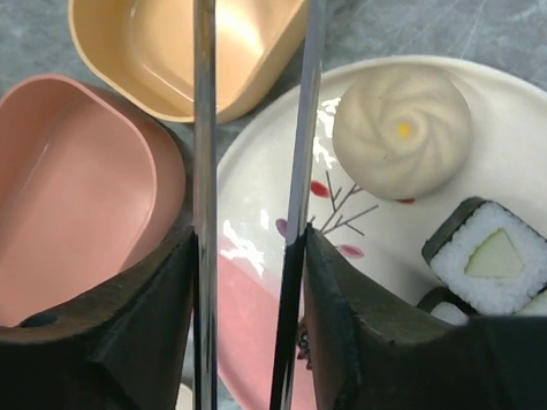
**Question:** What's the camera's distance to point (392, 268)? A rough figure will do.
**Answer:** Close to 222mm.

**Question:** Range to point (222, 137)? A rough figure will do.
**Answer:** 241mm from the camera.

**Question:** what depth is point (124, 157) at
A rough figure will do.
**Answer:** Close to 251mm.

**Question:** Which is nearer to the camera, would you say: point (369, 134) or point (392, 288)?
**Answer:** Point (369, 134), I think.

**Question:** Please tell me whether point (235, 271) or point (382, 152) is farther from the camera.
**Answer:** That's point (235, 271).

